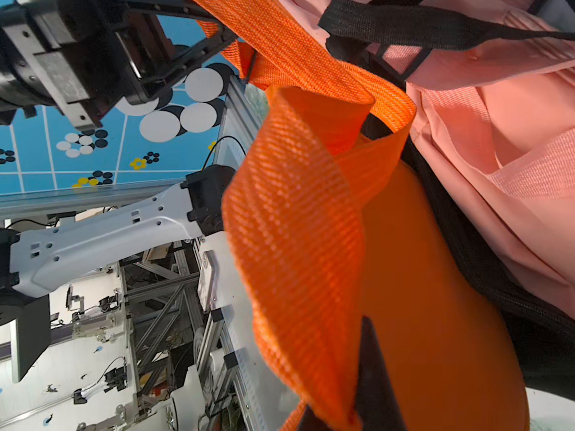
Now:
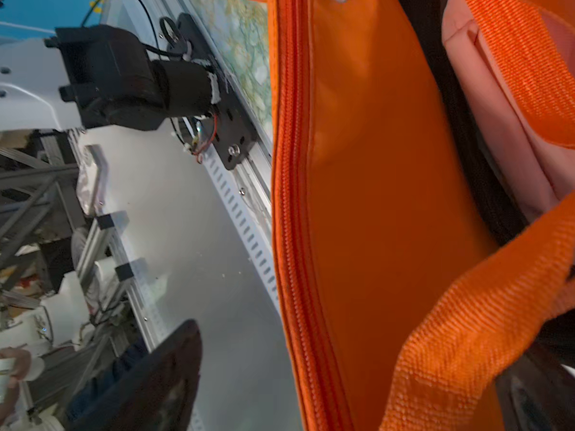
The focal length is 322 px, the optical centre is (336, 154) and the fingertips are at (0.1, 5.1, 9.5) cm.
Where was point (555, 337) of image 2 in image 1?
[539, 370]
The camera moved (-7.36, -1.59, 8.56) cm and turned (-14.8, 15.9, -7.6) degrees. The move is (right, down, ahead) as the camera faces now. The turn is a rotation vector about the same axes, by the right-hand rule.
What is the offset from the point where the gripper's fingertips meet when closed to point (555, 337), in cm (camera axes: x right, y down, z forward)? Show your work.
In image 1: (539, 370)
Lens distortion: small
With the camera's turn undone = (539, 370) rotated by (14.8, -15.9, 7.6) degrees = (396, 264)
Parallax in x = 396 - 555 = -159 px
Pixels from centre = 396 - 336 = 60 px
Depth = (focal length · move right - pixels from centre · move ahead) / parallax = (322 · (-7.36) - 60 · 8.56) / (-159) = (-2369.92 - 513.6) / (-159) = -2883.52 / (-159) = 18.1 cm
Right of the camera ≈ 12.2 cm
Down from the camera ≈ 9.6 cm
From the fingertips = (right, down, depth) - fingertips = (12.2, 9.6, 18.1) - (0.1, 5.1, 9.5) = (12.1, 4.5, 8.6) cm
Between the fingers? no
